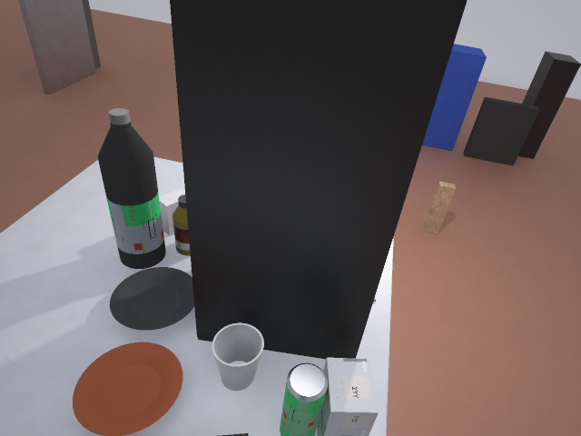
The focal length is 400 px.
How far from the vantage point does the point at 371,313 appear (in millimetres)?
784

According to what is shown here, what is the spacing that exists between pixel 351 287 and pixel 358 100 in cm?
27.9

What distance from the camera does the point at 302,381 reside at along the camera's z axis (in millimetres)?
515

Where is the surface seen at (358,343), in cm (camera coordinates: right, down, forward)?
(11.2, 20.7, 66.0)

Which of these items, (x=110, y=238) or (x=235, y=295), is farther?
(x=110, y=238)

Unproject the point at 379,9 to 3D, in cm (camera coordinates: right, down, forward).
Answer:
(8.3, -19.3, 36.9)

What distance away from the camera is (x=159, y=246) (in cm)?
83.0

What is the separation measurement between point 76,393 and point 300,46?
565mm

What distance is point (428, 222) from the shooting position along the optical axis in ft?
7.024

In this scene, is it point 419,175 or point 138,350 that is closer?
point 138,350

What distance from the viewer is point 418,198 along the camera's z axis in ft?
8.024

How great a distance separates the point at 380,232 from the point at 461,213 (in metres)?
2.054

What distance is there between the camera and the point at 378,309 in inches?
31.26

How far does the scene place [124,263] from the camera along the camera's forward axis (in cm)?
83.3

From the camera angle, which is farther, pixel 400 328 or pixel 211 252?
pixel 400 328

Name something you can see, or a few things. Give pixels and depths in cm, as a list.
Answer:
- box [348,399]: 51.4 cm
- plate [152,299]: 76.8 cm
- bottle [132,193]: 72.5 cm

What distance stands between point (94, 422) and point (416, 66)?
611 millimetres

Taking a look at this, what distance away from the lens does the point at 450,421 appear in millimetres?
1339
